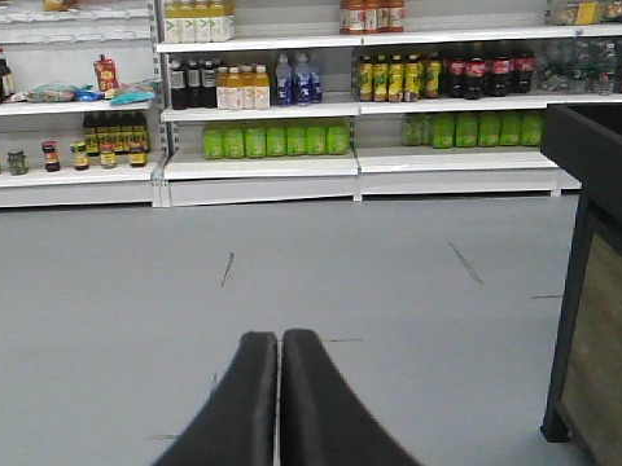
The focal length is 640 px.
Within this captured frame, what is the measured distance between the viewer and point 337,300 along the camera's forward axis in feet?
6.845

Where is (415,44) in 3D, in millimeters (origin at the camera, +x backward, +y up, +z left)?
(-3006, 879, -483)

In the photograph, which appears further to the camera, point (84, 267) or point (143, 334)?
point (84, 267)

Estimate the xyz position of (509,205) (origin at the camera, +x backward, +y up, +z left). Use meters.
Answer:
(-2.869, 0.123, -0.867)

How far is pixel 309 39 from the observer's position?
278.8 cm

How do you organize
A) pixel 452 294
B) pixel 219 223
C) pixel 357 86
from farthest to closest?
1. pixel 357 86
2. pixel 219 223
3. pixel 452 294

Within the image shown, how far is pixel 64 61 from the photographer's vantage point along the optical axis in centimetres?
304.7

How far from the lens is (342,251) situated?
243.4 cm

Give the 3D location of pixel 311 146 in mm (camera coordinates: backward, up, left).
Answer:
(-3048, 410, -2)

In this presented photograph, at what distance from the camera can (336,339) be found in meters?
1.868

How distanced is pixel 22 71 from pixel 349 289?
79.74 inches

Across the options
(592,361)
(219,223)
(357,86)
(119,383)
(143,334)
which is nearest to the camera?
(592,361)

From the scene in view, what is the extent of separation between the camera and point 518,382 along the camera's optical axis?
168.3 centimetres

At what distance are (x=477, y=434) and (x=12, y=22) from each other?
270.6cm

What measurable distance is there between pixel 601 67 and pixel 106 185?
2.284 metres

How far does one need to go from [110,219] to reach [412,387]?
5.437ft

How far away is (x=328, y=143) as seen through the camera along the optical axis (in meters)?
3.043

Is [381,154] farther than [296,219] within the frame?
Yes

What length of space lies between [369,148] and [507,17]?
86.7 centimetres

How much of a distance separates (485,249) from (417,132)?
0.908 m

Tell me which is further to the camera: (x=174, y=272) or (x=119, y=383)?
(x=174, y=272)

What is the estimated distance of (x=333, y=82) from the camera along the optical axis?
10.285ft

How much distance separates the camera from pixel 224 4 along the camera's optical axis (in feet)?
8.954
